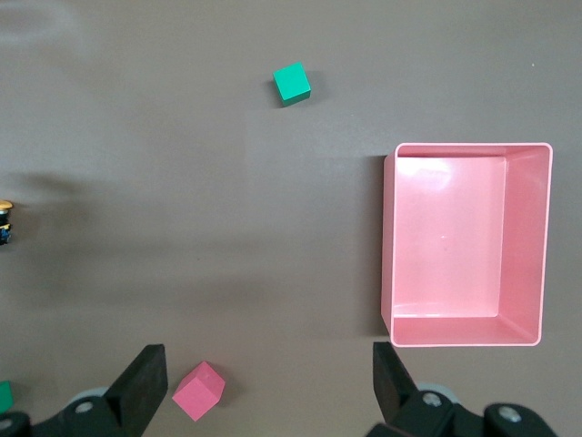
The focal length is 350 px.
### how wide the green cube @ column 292, row 82 is, in mm? Format: JSON
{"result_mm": 48}

### Give the depth of the pink bin relative to the camera. Use mm. Format: JSON
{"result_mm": 646}

### How far is the green cube @ column 292, row 82 from where the picture was taken, in mm? Format: JSON
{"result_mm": 567}

